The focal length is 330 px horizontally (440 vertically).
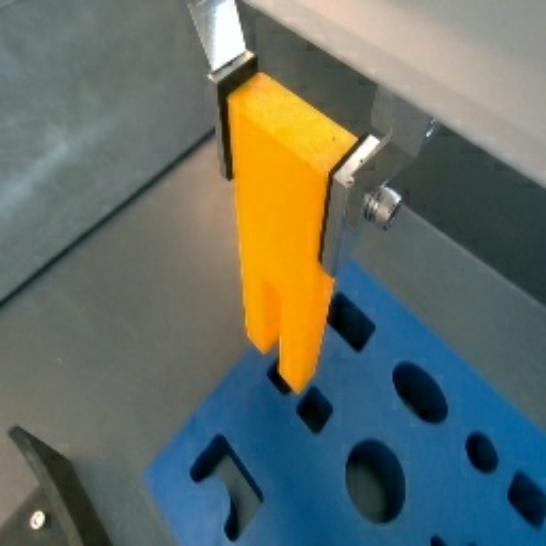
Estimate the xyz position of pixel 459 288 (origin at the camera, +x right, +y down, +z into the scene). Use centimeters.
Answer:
(21.3, 1.3, 36.5)

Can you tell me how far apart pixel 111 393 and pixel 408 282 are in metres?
0.32

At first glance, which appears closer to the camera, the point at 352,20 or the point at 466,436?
the point at 352,20

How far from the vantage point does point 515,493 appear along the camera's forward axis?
0.820ft

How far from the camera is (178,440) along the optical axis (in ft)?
0.82

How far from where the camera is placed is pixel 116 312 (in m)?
0.36

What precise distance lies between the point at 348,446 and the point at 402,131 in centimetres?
20.0

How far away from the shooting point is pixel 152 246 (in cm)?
39.7

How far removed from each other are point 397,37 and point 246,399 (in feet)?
0.75

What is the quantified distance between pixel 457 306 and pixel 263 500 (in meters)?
0.26

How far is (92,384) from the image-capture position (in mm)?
322

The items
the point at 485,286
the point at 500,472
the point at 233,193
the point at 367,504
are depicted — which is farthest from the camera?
the point at 233,193

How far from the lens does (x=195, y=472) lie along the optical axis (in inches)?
9.80

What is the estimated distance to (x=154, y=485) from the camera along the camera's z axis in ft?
0.77

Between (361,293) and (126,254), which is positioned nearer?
(361,293)

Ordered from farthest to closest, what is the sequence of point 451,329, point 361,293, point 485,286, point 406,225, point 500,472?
point 406,225 → point 485,286 → point 451,329 → point 361,293 → point 500,472

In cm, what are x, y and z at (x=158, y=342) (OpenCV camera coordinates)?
(-11.1, 5.4, 34.1)

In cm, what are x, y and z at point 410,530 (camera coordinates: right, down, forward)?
(9.6, 13.0, 22.1)

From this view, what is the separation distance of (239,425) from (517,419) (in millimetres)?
212

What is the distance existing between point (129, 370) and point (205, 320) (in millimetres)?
83

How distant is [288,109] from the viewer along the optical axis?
0.12 m

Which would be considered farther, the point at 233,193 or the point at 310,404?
the point at 233,193

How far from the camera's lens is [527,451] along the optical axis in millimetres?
242
